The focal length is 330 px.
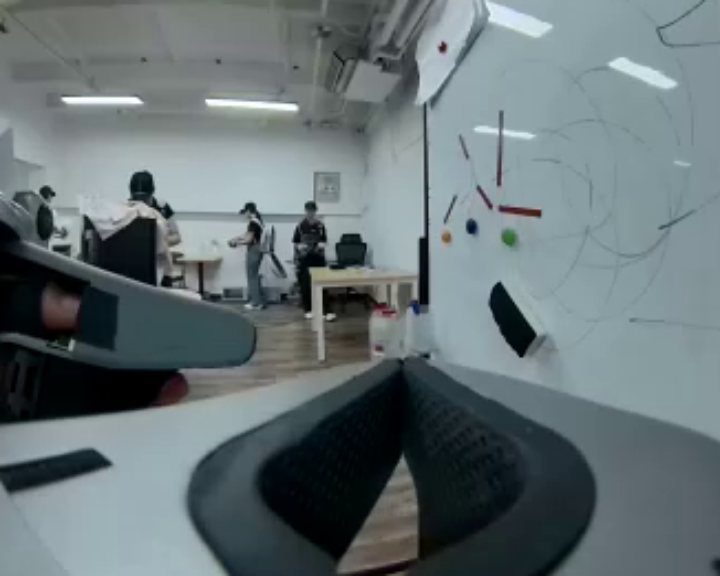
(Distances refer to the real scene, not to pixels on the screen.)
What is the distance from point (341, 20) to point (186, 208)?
11.373 feet

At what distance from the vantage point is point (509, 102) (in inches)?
17.49

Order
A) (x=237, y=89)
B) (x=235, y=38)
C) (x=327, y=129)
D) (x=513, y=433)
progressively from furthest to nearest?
(x=327, y=129), (x=237, y=89), (x=235, y=38), (x=513, y=433)

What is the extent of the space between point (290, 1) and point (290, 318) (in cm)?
362.9

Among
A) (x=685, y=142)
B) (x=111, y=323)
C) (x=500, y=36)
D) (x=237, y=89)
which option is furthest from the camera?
(x=237, y=89)

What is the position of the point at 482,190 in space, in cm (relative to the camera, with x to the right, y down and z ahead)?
(22.1, -17.0, 55.7)

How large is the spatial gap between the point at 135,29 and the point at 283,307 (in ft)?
13.166

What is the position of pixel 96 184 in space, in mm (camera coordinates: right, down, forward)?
(-4086, -1325, 4332)

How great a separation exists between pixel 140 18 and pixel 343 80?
244.4 centimetres

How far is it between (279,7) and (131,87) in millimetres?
2842

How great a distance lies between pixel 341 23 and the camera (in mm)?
2755

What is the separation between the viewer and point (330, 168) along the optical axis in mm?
4991

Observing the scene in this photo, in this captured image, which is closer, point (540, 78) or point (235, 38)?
point (540, 78)

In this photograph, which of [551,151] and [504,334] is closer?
[551,151]

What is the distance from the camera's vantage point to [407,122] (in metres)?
3.483

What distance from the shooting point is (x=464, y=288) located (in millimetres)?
655

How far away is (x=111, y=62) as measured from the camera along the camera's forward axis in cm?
337.2

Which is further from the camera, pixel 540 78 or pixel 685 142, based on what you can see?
pixel 540 78

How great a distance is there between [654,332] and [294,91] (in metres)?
5.020

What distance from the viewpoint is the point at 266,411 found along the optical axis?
3.39 inches

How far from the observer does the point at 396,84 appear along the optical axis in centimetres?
354.6

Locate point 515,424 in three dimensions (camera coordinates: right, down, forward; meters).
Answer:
(0.035, 0.034, 0.075)

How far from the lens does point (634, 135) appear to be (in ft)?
0.823
